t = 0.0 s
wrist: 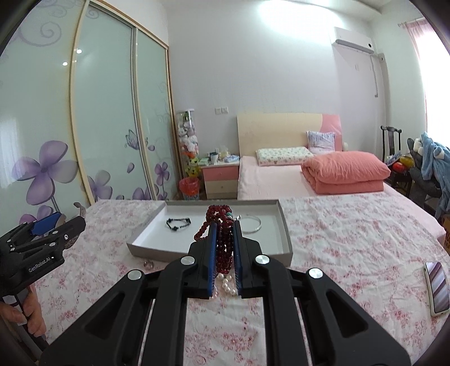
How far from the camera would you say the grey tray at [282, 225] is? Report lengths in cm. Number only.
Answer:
36.0
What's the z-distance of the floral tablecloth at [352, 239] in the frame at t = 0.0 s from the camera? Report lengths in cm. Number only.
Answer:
28.9
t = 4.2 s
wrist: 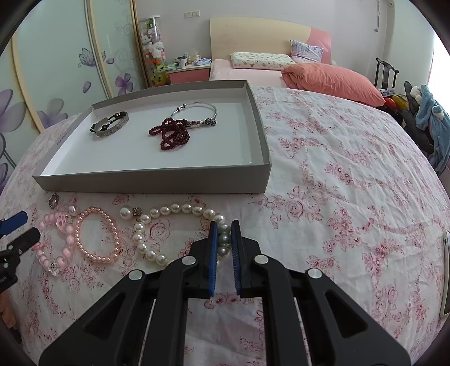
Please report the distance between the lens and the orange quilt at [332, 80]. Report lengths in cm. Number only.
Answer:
77.8
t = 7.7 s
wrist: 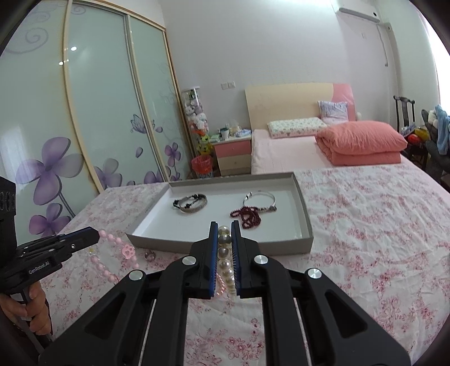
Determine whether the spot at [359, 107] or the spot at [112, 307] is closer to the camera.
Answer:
spot at [112, 307]
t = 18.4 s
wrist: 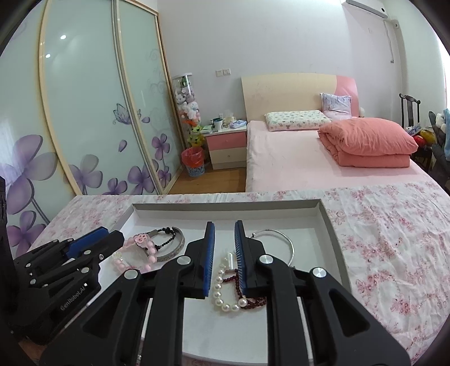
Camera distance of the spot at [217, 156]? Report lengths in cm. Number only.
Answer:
197.9
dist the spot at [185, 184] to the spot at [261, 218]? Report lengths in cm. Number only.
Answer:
173.6
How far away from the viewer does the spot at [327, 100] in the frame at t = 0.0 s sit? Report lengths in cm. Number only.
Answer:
194.9
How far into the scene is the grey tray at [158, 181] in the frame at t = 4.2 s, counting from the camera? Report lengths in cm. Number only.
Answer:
13.4
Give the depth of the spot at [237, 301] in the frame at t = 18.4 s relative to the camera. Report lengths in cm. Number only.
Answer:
15.6
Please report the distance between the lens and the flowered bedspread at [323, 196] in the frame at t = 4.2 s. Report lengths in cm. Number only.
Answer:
14.4
